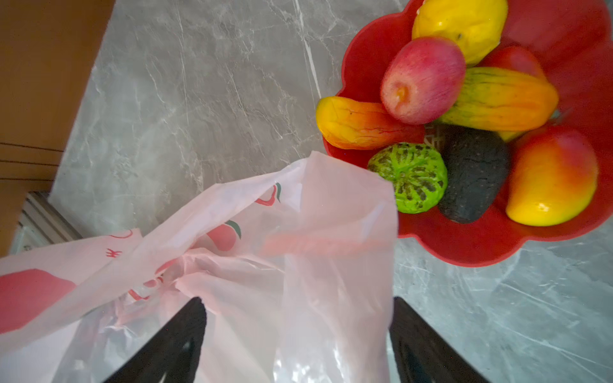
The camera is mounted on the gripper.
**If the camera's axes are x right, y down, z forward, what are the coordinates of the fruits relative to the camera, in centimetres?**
[9.3, -7.4, 16.1]

